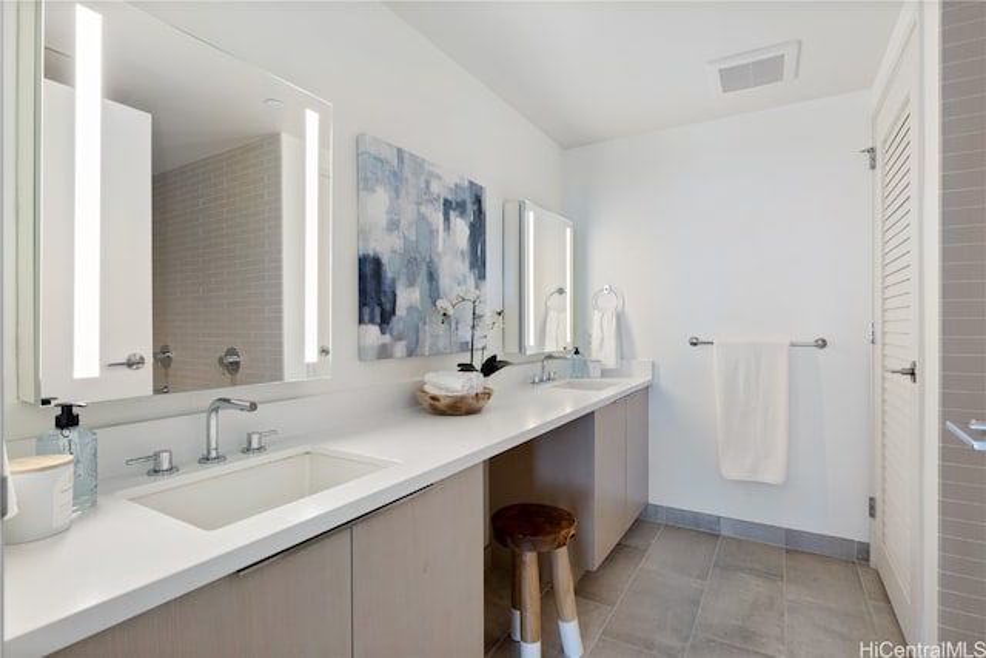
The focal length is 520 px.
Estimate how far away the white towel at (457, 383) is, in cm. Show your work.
Edge pixels: (423, 383), (484, 383)
True size ≈ 21.8 cm
Size in pixels = 484 - 423 = 61 px
Depth = focal length · true size / size in pixels = 520 · 21.8 / 61 = 185.8 cm
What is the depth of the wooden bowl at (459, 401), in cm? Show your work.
Edge pixels: (417, 398), (491, 396)
True size ≈ 26.3 cm
Size in pixels = √((491 - 417)² + (398 - 396)²) = 74 px
Depth = focal length · true size / size in pixels = 520 · 26.3 / 74 = 184.8 cm
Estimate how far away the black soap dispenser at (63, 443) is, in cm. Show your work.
Edge pixels: (55, 404), (97, 495)
True size ≈ 18.3 cm
Size in pixels = √((97 - 55)² + (495 - 404)²) = 100 px
Depth = focal length · true size / size in pixels = 520 · 18.3 / 100 = 95.2 cm
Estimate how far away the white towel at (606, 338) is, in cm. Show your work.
Edge pixels: (604, 309), (604, 368)
True size ≈ 34.8 cm
Size in pixels = 368 - 309 = 59 px
Depth = focal length · true size / size in pixels = 520 · 34.8 / 59 = 306.7 cm
